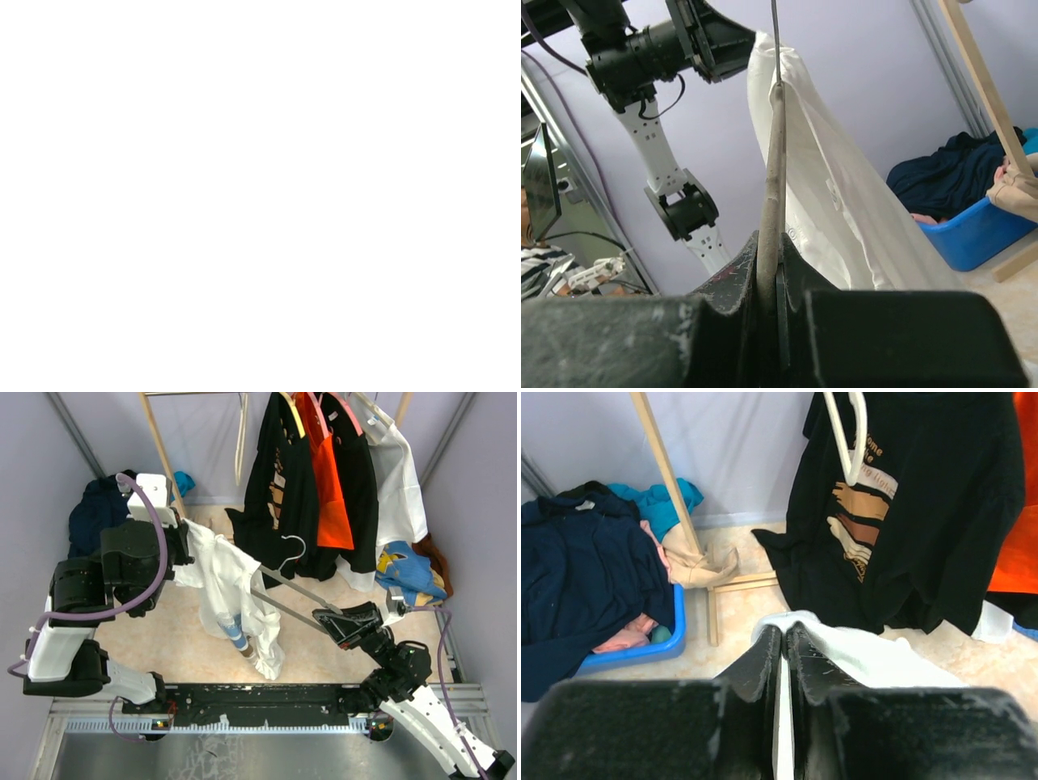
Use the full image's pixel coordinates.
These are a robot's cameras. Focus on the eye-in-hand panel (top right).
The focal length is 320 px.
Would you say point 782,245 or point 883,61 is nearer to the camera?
point 782,245

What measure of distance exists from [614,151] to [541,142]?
17.0cm

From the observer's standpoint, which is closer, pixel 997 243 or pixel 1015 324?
pixel 1015 324

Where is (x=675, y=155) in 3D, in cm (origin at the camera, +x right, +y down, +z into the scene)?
(-27.5, -10.6, 83.7)

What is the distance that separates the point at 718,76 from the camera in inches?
15.06

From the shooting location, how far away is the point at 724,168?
2.805ft

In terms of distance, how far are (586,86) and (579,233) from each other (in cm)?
37.9

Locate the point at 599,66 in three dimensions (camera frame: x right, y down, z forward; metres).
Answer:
(-0.207, -0.149, 0.359)

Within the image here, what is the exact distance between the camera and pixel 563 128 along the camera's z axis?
78.8 centimetres

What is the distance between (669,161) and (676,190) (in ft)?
0.198

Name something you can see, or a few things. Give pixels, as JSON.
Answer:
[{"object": "t-shirt", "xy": [828, 186]}]

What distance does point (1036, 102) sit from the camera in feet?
2.418

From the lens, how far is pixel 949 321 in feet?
0.109

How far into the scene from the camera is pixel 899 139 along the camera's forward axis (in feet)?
2.977

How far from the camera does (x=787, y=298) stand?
7.5 cm

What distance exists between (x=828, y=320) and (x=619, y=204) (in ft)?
2.938

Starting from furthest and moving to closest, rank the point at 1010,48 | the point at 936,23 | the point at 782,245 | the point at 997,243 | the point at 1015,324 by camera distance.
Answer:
the point at 936,23 > the point at 1010,48 > the point at 997,243 > the point at 1015,324 > the point at 782,245

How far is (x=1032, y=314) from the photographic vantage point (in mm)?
471
